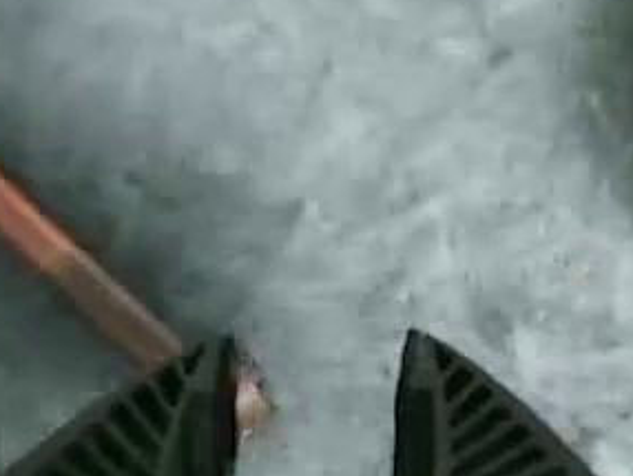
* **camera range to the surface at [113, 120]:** 7.6 inches
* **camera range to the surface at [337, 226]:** 7.5 inches
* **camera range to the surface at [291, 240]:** 7.4 inches
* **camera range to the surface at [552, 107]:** 7.8 inches
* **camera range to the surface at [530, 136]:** 7.7 inches
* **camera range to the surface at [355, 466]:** 7.1 inches
